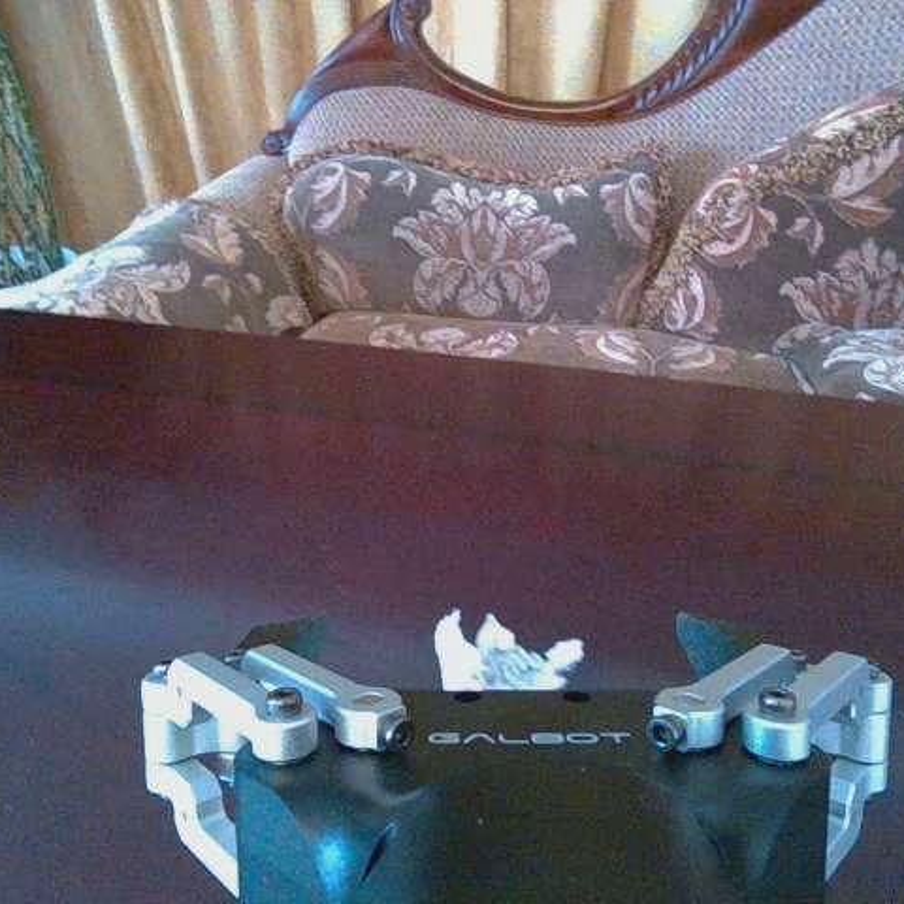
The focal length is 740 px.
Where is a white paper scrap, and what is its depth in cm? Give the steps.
Pixel: (503, 654)
Opposite edges: (435, 651), (584, 651)
Span in pixels = 584 − 435 = 149 px
True span ≈ 5.1 cm
Depth = focal length × true span ÷ span in pixels = 740 × 5.1 ÷ 149 = 25.3 cm
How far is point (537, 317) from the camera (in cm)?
132.7
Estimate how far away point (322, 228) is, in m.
1.332
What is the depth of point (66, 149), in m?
2.298
